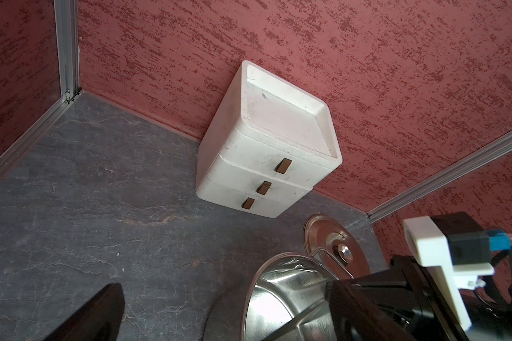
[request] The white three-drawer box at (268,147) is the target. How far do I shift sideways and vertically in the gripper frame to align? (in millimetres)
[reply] Shift 85 millimetres to the right and 74 millimetres down.
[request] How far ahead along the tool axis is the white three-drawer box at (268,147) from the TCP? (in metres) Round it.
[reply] 0.35 metres ahead.
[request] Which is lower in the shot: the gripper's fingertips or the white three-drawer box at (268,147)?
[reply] In the shot, the gripper's fingertips appear lower than the white three-drawer box at (268,147).
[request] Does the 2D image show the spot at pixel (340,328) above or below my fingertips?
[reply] The spot at pixel (340,328) appears below the fingertips in the 2D image.
